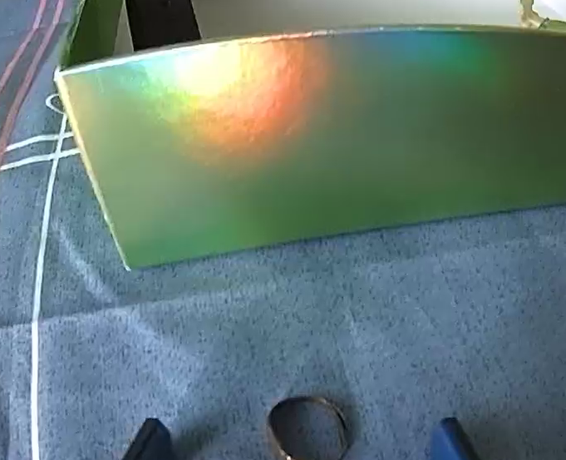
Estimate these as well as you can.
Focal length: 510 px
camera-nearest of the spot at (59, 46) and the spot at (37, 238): the spot at (37, 238)
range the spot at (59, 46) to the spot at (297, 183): 0.205 meters
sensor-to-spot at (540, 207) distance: 0.172 meters
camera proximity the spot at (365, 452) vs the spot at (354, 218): the spot at (365, 452)
